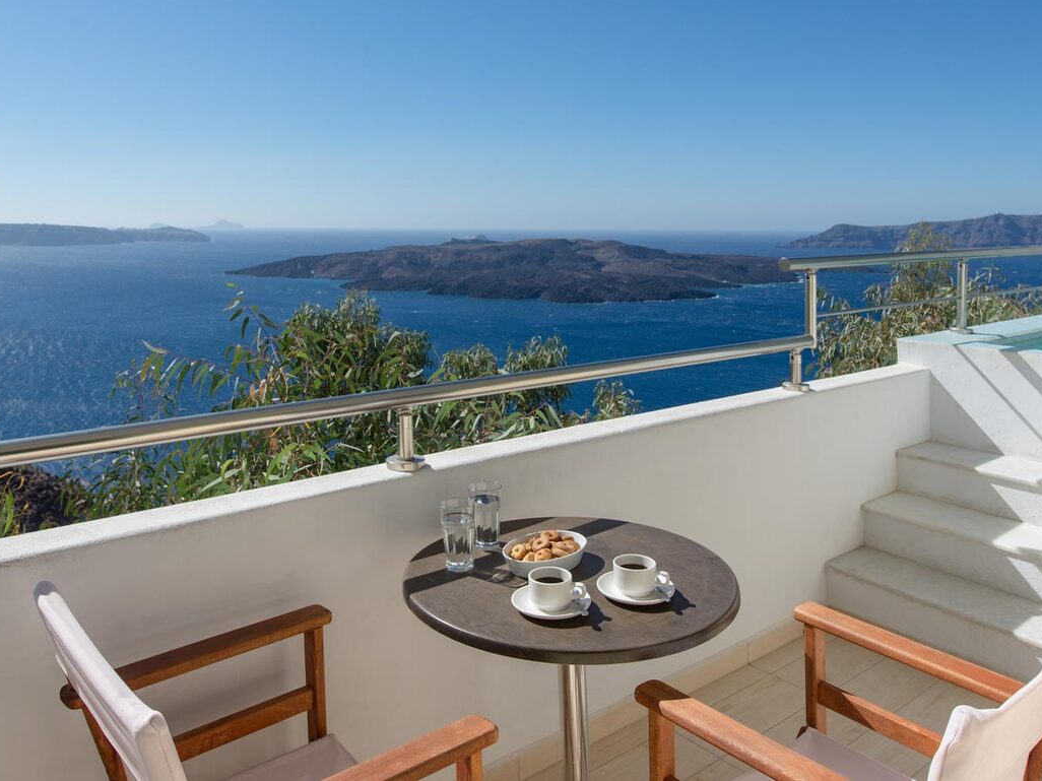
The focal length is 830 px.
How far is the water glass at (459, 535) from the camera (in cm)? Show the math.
Opposite edges: (455, 498), (461, 573)
Real span ≈ 15.7 cm
Span in the image = √((461 - 455)² + (573 - 498)²) = 75 px
Depth = focal length × real span / span in the image = 830 × 15.7 / 75 = 173.7 cm
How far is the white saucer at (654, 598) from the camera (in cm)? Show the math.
Opposite edges: (596, 587), (676, 588)
Real span ≈ 14.9 cm
Span in the image = √((676 - 596)² + (588 - 587)²) = 80 px
Depth = focal length × real span / span in the image = 830 × 14.9 / 80 = 154.6 cm
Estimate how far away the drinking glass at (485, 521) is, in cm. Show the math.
Opposite edges: (485, 481), (485, 552)
Real span ≈ 15.4 cm
Span in the image = 552 - 481 = 71 px
Depth = focal length × real span / span in the image = 830 × 15.4 / 71 = 180.0 cm
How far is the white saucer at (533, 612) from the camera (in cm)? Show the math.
Opposite edges: (510, 603), (592, 601)
Real span ≈ 14.8 cm
Span in the image = √((592 - 510)² + (603 - 601)²) = 82 px
Depth = focal length × real span / span in the image = 830 × 14.8 / 82 = 149.8 cm
